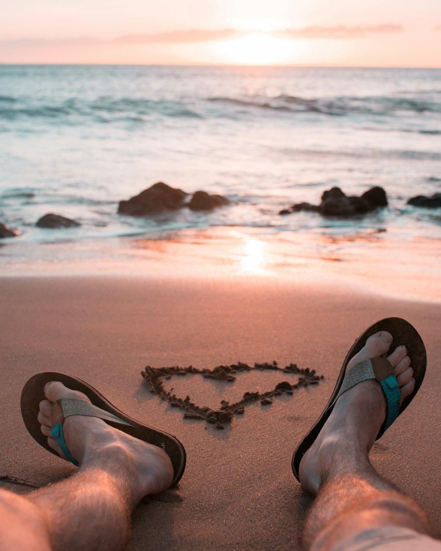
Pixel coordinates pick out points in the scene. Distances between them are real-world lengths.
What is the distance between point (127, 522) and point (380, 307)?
7.08 ft

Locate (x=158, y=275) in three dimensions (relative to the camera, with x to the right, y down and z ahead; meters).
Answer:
(-0.43, 0.00, 3.63)

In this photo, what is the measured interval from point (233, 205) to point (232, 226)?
136cm

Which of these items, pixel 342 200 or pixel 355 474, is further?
pixel 342 200

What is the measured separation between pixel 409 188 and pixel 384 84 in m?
44.5

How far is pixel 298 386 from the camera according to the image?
2125 mm

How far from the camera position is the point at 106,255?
464 centimetres

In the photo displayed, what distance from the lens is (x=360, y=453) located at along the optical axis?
4.80 ft

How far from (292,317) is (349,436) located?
1293mm

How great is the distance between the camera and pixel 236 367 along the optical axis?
226cm

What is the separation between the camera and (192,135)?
15828mm

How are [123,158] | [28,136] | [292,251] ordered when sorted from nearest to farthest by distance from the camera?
[292,251], [123,158], [28,136]

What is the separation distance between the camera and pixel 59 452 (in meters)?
1.68

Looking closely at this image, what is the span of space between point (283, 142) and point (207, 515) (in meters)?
14.2

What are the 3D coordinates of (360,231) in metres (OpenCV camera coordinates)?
(1.61, -0.50, 5.95)

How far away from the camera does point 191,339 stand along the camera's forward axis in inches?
101

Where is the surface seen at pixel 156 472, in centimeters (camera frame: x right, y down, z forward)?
(-19, 57, 151)

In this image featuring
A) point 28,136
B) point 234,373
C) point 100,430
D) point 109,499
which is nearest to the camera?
point 109,499

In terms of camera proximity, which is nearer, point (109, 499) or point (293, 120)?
point (109, 499)

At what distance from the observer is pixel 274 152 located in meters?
12.7

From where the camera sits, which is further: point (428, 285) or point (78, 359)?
point (428, 285)

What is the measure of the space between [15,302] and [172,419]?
158 centimetres

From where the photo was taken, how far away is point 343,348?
2.47 metres
